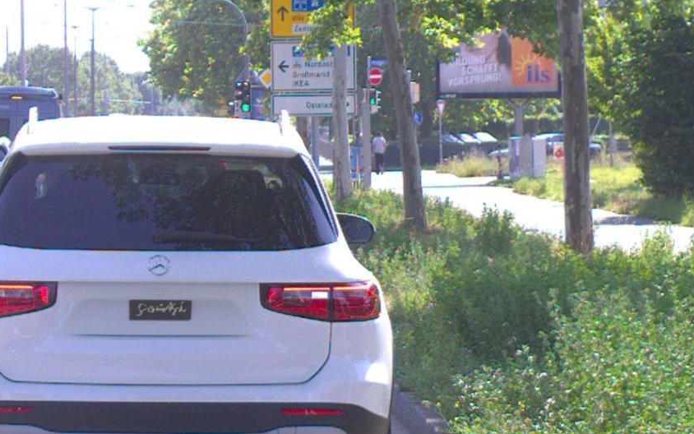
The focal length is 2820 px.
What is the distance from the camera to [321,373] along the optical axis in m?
10.3

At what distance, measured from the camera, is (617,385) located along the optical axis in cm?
1180

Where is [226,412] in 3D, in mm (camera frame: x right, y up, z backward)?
(-434, -700, -10149)

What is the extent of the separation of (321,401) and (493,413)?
3379 mm

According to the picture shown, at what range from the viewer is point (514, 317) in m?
16.9

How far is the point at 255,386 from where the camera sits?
401 inches

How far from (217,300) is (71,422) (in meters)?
0.69

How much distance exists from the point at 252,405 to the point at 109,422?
1.70ft

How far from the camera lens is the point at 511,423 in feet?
42.7

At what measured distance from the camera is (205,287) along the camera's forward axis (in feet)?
33.5

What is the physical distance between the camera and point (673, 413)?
993 centimetres

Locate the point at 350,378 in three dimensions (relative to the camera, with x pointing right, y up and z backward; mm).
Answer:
(14, -585, -10257)

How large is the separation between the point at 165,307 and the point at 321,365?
23.9 inches

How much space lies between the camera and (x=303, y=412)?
33.4 feet

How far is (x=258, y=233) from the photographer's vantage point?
1032 cm

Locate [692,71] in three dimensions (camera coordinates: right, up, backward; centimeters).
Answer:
(668, 282, -5486)
